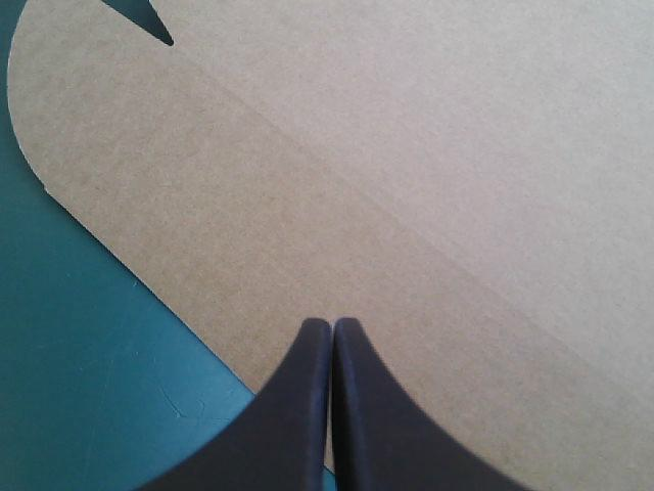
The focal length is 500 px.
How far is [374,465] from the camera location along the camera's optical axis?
6.4 centimetres

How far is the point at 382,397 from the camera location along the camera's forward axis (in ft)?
0.28

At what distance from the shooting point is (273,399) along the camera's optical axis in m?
0.08

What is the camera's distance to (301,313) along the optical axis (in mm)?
236

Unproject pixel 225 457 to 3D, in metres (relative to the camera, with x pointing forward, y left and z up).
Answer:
(0.066, 0.013, -0.030)

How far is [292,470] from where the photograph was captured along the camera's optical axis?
0.06 metres

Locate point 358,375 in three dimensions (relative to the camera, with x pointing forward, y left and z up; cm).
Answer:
(9.1, -0.6, -2.8)

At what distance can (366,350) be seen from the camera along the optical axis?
3.99 inches

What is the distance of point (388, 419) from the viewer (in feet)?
0.25

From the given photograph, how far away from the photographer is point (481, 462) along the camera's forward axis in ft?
0.22

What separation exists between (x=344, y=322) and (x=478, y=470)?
0.05 m

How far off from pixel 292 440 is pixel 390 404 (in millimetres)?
19

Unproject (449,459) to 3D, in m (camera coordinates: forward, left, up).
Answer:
(0.066, -0.016, -0.031)

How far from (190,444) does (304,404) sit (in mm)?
159

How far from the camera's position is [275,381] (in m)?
0.09

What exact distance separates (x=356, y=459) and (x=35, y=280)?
0.23m
